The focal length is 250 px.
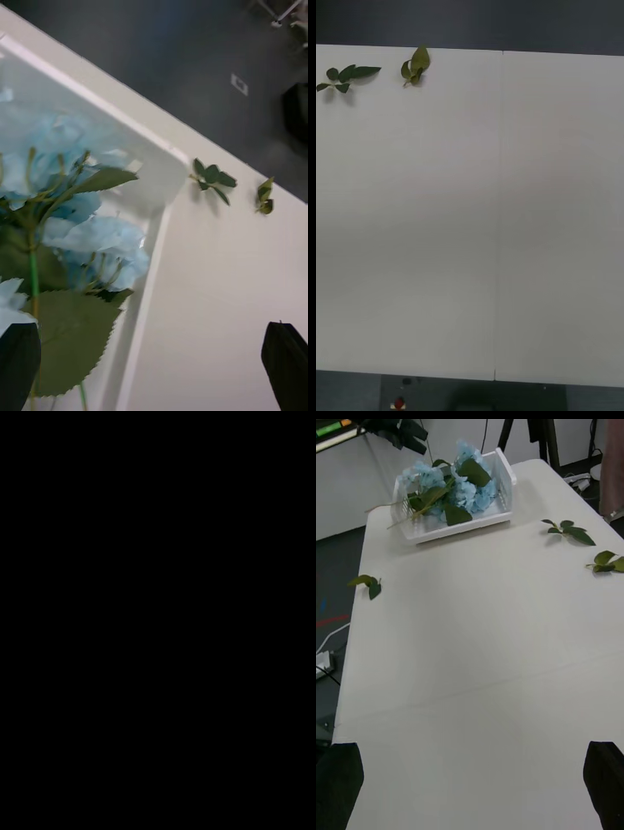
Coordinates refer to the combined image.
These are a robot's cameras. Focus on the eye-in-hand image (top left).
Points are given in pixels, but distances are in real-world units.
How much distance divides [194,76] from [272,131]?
978 millimetres

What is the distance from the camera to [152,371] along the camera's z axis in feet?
1.082

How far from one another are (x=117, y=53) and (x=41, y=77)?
1.620 m

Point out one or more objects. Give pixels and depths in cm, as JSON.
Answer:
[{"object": "blue flowers", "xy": [77, 212], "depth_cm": 23.5}]

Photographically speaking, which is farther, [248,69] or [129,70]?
[248,69]

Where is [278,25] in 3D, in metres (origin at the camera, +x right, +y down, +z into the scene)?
(1.868, -2.682, 3.685)

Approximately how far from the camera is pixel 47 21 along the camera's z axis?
139.3cm

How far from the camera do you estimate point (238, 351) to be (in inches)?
16.43

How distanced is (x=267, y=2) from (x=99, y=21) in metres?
3.354

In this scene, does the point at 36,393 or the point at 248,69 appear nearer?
the point at 36,393

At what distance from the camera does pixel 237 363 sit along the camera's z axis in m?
0.407

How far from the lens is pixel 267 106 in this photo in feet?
8.380

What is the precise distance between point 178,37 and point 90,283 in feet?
7.836

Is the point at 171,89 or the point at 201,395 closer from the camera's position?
the point at 201,395

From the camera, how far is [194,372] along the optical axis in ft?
1.187

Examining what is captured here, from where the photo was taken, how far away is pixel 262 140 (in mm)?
2260

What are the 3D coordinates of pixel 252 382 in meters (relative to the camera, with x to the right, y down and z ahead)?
(0.165, 0.292, 0.411)

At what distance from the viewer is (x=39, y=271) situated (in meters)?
0.201
